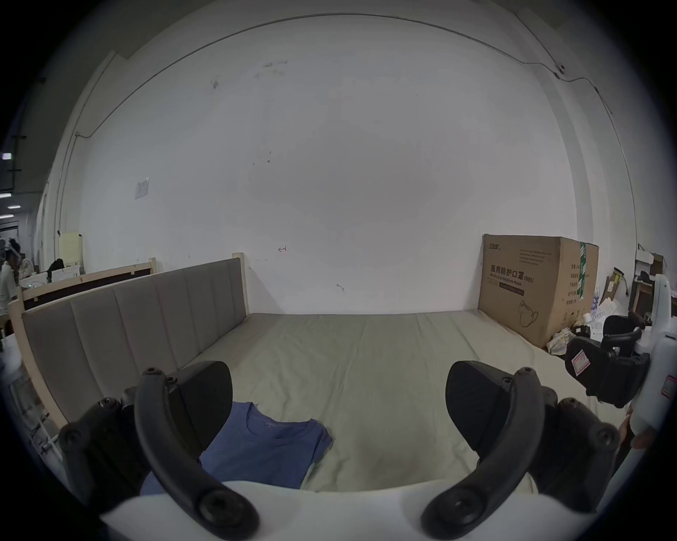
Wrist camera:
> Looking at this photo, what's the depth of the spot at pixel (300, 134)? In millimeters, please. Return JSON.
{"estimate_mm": 1002}
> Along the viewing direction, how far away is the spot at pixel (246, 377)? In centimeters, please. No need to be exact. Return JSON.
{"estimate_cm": 55}
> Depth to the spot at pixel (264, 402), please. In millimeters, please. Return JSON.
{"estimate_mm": 450}
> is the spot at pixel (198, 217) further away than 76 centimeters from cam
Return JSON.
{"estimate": true}
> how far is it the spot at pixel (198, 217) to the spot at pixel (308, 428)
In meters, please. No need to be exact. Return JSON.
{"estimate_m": 1.36}
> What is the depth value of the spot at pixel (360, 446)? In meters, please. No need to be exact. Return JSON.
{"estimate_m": 0.32}
